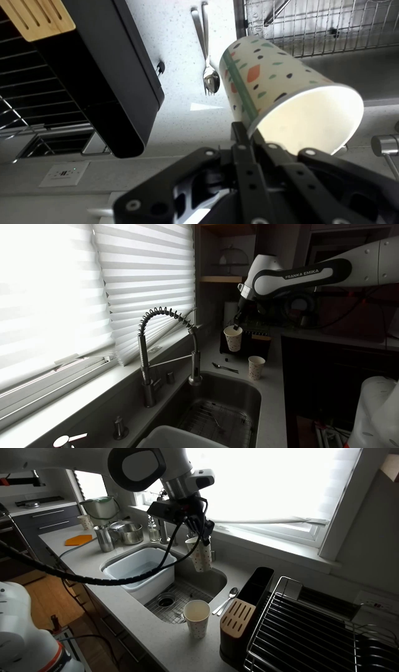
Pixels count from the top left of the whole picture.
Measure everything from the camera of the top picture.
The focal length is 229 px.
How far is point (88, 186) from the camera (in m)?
0.61
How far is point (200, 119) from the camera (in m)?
0.55
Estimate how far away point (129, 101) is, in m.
0.31
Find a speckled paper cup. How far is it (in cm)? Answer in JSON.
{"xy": [274, 73], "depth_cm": 15.6}
